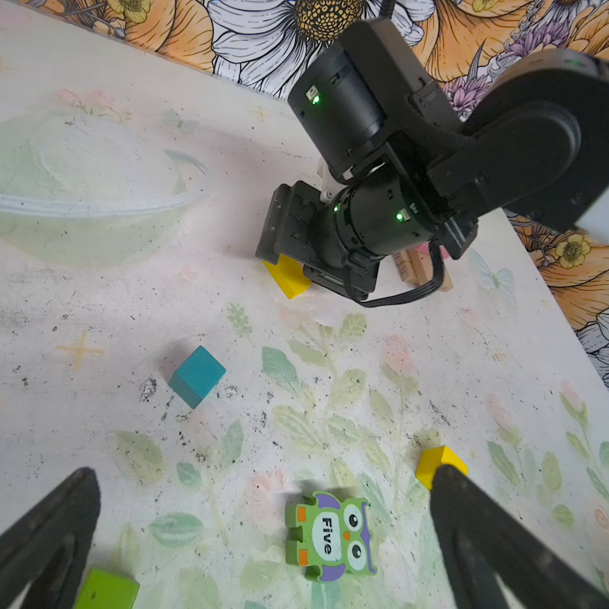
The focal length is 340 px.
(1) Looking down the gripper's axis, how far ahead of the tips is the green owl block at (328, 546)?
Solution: The green owl block at (328, 546) is 8.9 centimeters ahead.
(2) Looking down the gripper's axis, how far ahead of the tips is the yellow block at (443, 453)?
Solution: The yellow block at (443, 453) is 16.8 centimeters ahead.
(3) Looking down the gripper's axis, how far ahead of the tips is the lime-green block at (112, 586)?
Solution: The lime-green block at (112, 586) is 4.1 centimeters ahead.
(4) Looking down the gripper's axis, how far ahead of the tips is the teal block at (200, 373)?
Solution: The teal block at (200, 373) is 15.3 centimeters ahead.
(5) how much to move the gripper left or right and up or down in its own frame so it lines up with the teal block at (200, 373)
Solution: In the tool frame, pointing the fingers straight at the teal block at (200, 373) calls for a shift of 5.0 centimeters to the left and 8.5 centimeters down.
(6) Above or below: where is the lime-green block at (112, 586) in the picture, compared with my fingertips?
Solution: In the picture, the lime-green block at (112, 586) is below the fingertips.
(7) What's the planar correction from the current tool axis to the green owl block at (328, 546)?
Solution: The sideways and vertical offset from the gripper's axis to the green owl block at (328, 546) is 4.8 centimeters to the right and 18.8 centimeters down.
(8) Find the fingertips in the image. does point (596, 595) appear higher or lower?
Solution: Point (596, 595) is lower in the image.
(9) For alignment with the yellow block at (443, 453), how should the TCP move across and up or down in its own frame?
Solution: To line the gripper up with the yellow block at (443, 453) in its own frame, it should move 17.4 centimeters to the right and 19.1 centimeters down.
